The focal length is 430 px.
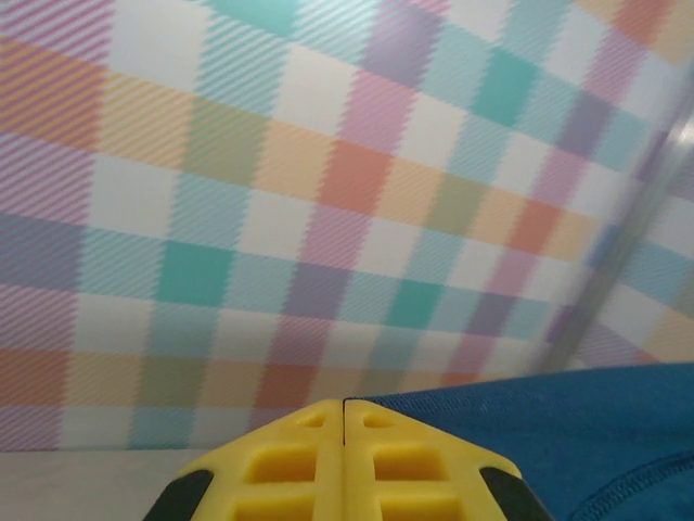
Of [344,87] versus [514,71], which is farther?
[514,71]

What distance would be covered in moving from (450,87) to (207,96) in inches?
12.14

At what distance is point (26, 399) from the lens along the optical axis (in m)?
0.547

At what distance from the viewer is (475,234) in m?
0.682

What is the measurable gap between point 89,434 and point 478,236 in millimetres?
653

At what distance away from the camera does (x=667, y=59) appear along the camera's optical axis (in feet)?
2.162

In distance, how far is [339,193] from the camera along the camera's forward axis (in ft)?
1.873

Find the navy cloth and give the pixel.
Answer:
(564,435)

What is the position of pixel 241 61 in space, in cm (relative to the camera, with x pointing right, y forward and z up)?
(-10.9, 46.2, 21.9)

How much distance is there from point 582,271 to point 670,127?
285 millimetres

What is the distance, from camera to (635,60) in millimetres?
640

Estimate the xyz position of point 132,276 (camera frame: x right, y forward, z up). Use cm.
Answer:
(-25.8, 52.5, -1.8)

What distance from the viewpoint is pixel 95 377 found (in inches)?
22.32

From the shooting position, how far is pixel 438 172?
0.608 metres

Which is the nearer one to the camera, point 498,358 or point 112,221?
point 112,221

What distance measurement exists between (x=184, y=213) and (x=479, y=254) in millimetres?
463

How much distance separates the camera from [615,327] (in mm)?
800

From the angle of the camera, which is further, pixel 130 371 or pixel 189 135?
pixel 130 371
